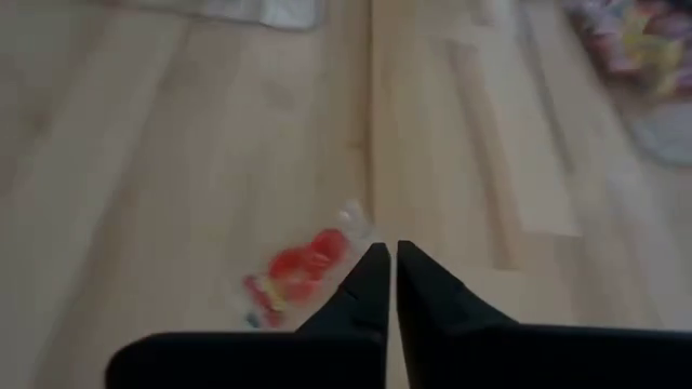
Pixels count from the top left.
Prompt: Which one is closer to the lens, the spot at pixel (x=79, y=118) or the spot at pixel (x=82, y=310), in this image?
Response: spot at pixel (x=82, y=310)

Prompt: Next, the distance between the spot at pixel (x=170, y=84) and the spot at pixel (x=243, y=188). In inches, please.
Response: 3.6

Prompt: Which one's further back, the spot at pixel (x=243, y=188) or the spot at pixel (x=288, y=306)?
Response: spot at pixel (x=243, y=188)

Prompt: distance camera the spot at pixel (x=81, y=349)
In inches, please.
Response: 5.7

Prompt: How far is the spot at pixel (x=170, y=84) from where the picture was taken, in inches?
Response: 8.7

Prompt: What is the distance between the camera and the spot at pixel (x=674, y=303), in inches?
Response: 8.1

